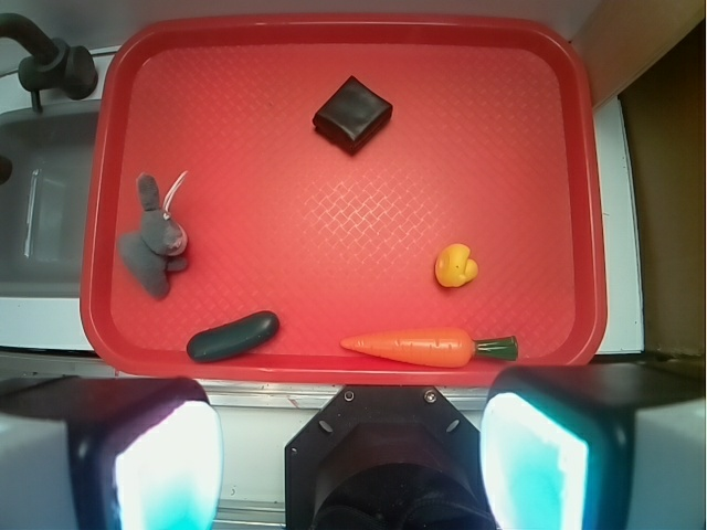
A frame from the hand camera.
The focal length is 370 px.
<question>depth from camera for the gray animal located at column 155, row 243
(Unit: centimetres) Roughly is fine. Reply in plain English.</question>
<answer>From the viewpoint of this photo, the gray animal located at column 155, row 243 is 27cm away.</answer>
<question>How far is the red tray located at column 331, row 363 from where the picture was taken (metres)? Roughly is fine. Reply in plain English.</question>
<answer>From the viewpoint of this photo, the red tray located at column 331, row 363 is 0.28m away.</answer>
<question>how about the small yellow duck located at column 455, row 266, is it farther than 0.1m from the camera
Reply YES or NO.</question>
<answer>YES</answer>
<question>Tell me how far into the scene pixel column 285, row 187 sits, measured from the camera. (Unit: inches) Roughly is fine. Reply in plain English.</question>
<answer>Seen from the camera, pixel column 285, row 187 lies at a depth of 12in.</answer>
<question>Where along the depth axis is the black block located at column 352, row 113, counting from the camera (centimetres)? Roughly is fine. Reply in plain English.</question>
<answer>The black block located at column 352, row 113 appears at a camera distance of 29cm.</answer>
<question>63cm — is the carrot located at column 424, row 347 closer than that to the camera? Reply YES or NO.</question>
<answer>YES</answer>
